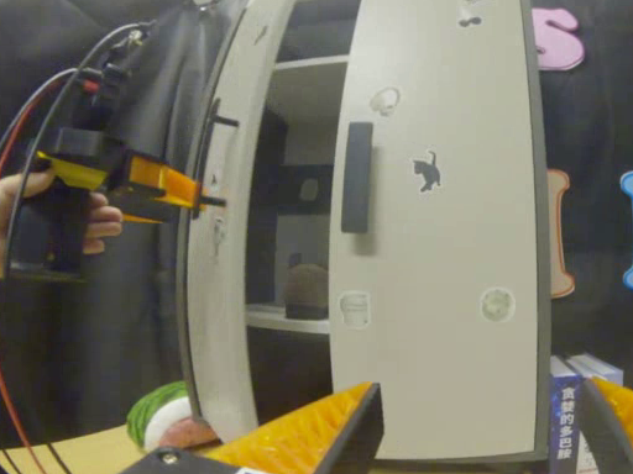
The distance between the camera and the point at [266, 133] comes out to 819 millimetres.
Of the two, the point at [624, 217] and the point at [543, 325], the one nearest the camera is the point at [543, 325].
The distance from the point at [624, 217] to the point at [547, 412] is 560 millimetres.
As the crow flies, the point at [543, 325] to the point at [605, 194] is 492 millimetres.
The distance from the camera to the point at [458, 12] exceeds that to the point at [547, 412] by 89 millimetres.
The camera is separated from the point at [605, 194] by 674 millimetres.
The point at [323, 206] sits 874 millimetres from the camera.
